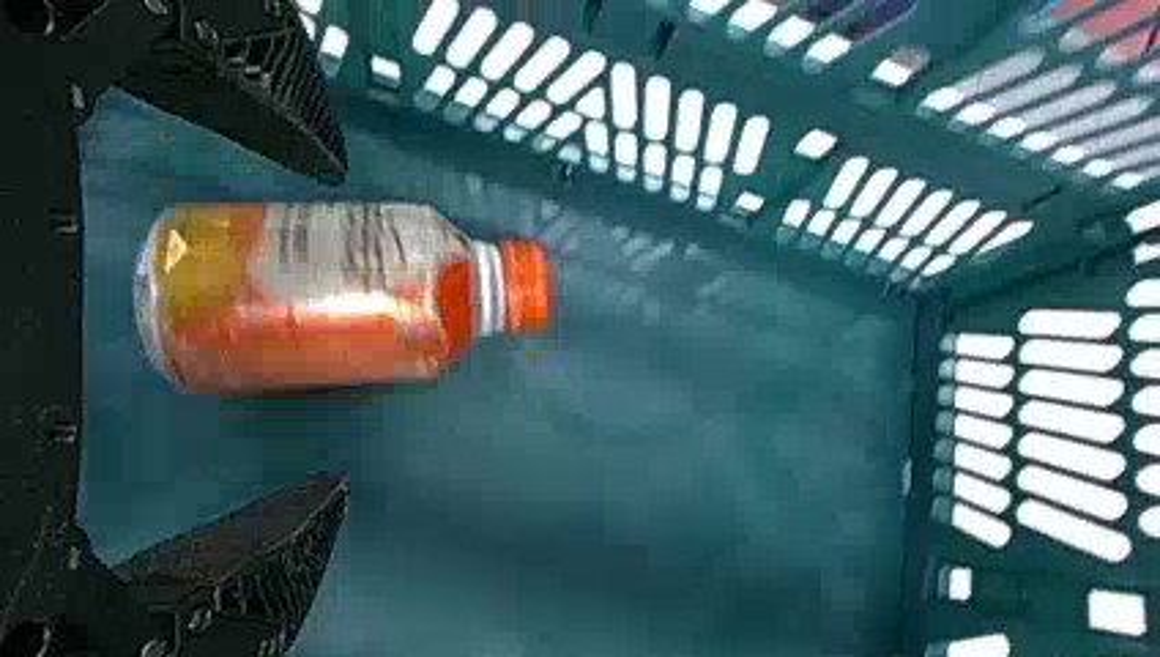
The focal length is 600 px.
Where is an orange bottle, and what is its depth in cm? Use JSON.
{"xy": [299, 294], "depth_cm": 17.2}
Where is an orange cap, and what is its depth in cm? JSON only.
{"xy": [529, 316], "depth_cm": 20.2}
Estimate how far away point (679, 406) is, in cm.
27.3
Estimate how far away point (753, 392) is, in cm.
28.4
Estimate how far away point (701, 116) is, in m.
0.227
